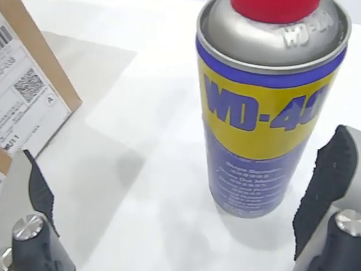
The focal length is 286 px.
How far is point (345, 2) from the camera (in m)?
1.486
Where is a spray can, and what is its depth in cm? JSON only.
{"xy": [270, 92], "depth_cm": 11.2}
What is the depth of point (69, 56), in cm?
37.4
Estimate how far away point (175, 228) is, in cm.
23.0
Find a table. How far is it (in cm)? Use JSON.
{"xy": [118, 99], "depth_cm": 32.0}
